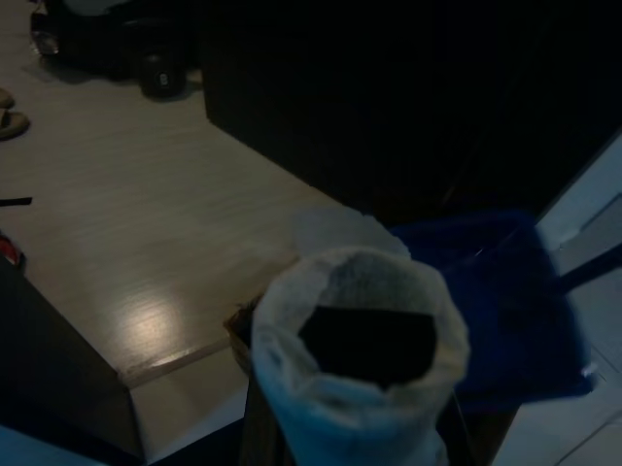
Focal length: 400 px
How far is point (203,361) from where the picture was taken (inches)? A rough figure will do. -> It's roughly 30 inches from the lens.
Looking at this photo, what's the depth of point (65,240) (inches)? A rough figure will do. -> 35 inches, roughly.
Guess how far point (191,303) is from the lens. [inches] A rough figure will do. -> Close to 32 inches.
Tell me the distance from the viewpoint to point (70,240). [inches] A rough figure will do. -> 35 inches or so.
